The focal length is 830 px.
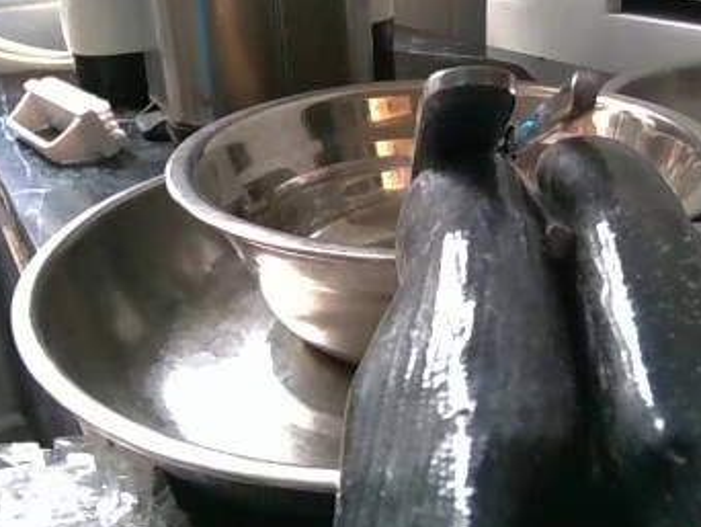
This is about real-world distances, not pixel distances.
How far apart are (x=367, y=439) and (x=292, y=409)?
134 mm

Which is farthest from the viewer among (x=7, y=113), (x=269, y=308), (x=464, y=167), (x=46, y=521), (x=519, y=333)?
(x=7, y=113)

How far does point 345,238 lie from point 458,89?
14.5cm

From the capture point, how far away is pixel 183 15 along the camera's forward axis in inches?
14.31

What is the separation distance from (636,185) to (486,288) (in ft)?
0.079

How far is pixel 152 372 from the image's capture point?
0.661 ft

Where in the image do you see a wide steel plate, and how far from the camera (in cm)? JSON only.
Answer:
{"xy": [148, 357], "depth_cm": 20.6}

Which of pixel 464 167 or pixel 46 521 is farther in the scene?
pixel 46 521

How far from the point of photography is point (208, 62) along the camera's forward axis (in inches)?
14.53

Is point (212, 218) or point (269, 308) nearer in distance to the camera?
point (212, 218)

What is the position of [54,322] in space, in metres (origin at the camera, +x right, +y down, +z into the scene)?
(-0.064, 0.012, 0.181)

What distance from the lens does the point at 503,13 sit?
0.598m

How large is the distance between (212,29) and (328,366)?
21.3 centimetres

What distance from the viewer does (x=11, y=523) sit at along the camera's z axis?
0.451 feet

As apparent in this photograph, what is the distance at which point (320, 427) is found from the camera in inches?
7.34

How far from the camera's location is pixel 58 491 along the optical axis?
0.468 ft

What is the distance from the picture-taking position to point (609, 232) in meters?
0.071

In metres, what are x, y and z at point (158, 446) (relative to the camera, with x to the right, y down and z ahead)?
(-0.031, 0.029, 0.137)
